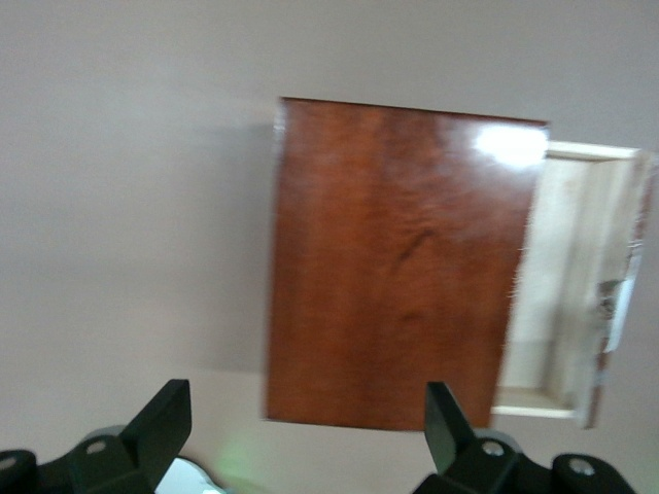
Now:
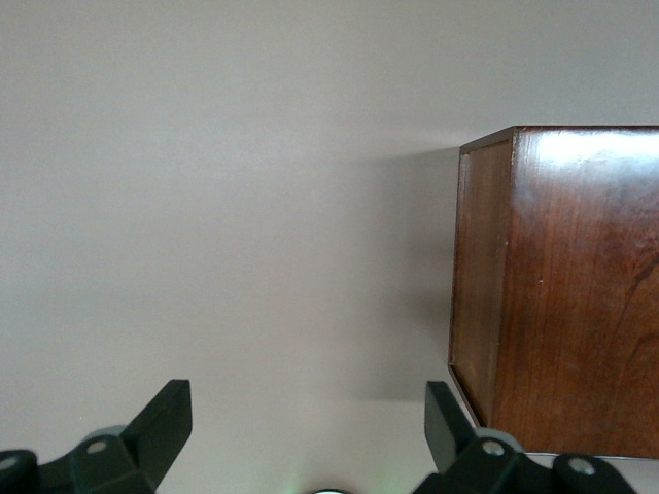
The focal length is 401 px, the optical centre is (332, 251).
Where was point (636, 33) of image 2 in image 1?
[473, 24]
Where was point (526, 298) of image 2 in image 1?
[293, 272]
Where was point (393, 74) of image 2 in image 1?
[237, 42]
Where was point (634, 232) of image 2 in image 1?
[396, 212]
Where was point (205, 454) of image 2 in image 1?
[47, 416]
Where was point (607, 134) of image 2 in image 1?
[369, 112]
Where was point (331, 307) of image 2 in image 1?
[173, 275]
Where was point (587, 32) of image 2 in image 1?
[428, 17]
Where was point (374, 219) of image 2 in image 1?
[215, 190]
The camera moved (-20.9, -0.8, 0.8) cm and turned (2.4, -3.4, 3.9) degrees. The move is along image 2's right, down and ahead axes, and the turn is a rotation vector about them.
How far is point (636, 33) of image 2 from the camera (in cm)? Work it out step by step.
Match in image 1: (473, 24)
Lens distortion: small
Corrected for the turn = (473, 24) rotated by (-2.4, 3.4, -3.9) degrees = (481, 31)
Parallax in x = 481 − 636 = -155 px
Pixels from centre = 481 − 332 = 149 px
Depth = (focal length × move right − pixels from centre × move ahead) / parallax = (401 × (-20.9) − 149 × 0.8) / (-155) = (-8380.9 − 119.2) / (-155) = -8500.1 / (-155) = 54.8 cm
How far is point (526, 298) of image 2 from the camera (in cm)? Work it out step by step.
Match in image 1: (293, 272)
Lens distortion: small
Corrected for the turn = (293, 272) rotated by (-2.4, 3.4, -3.9) degrees = (319, 291)
Parallax in x = 319 − 526 = -207 px
Pixels from centre = 319 − 332 = -13 px
Depth = (focal length × move right − pixels from centre × move ahead) / parallax = (401 × (-20.9) − (-13) × 0.8) / (-207) = (-8380.9 − (-10.4)) / (-207) = -8370.5 / (-207) = 40.4 cm
